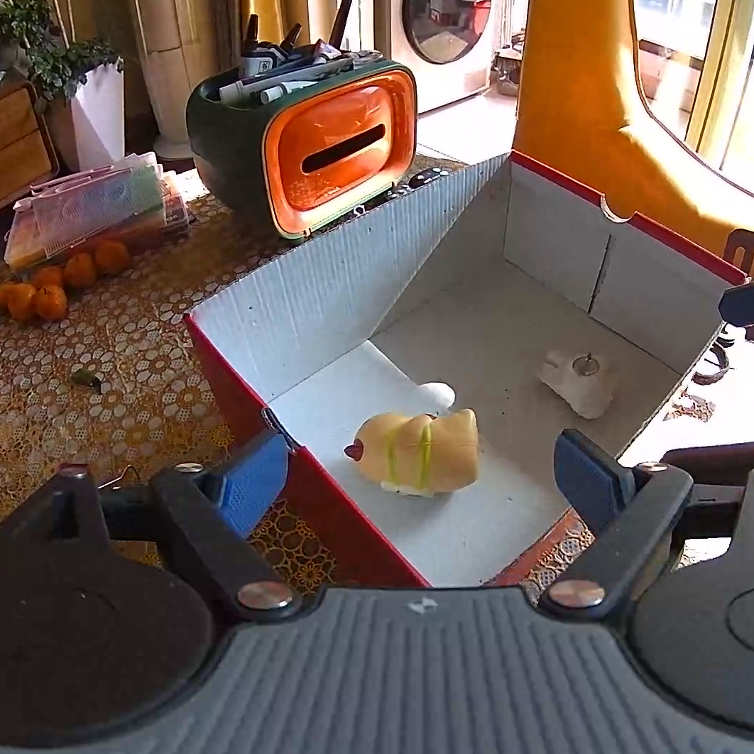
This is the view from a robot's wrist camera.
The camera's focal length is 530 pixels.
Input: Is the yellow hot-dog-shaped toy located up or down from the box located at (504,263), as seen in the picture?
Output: down
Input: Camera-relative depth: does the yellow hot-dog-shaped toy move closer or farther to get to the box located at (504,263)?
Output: farther
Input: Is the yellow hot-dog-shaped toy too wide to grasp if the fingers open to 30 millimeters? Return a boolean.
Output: true
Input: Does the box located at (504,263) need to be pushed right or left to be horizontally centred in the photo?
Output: left
